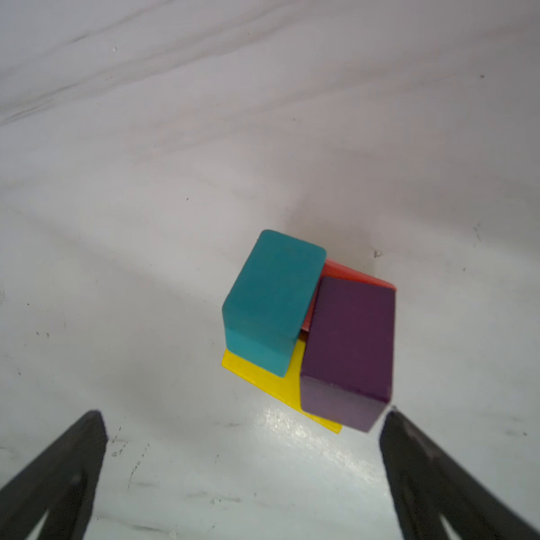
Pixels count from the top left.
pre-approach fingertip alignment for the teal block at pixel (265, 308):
1.1 centimeters right, 1.9 centimeters up.
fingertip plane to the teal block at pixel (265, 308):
3.2 centimeters.
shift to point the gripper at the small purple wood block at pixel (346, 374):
3.7 centimeters right, 0.6 centimeters up.
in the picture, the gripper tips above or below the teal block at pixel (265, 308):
Below.
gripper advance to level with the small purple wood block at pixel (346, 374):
1.4 centimeters.
